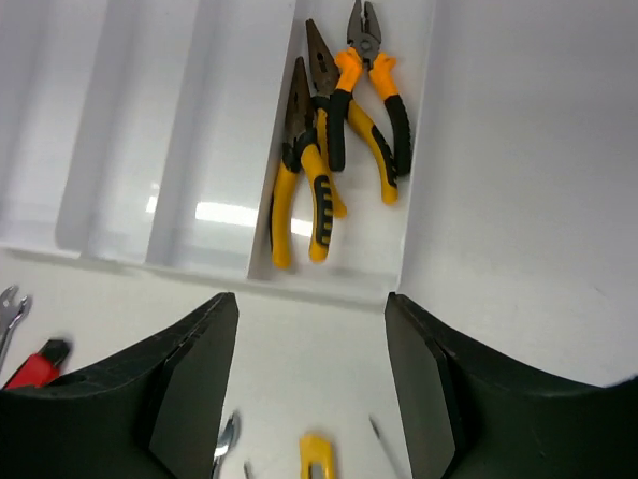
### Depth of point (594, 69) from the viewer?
It's about 300 millimetres away.

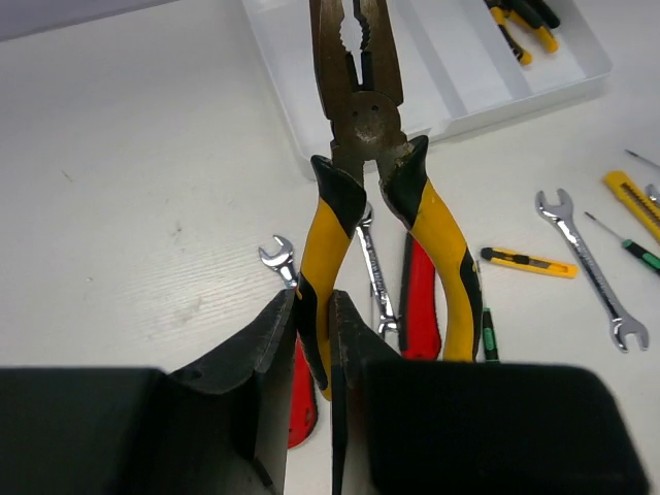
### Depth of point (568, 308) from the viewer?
It's about 397 millimetres away.

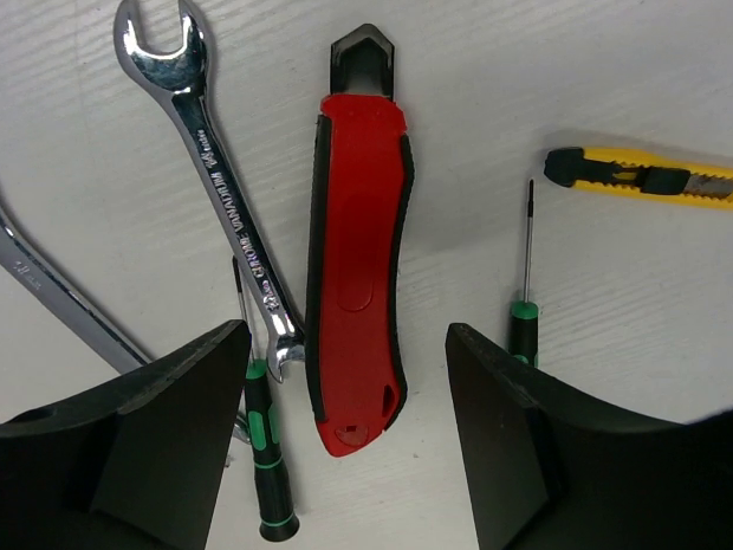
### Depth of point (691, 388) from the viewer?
It's about 204 millimetres away.

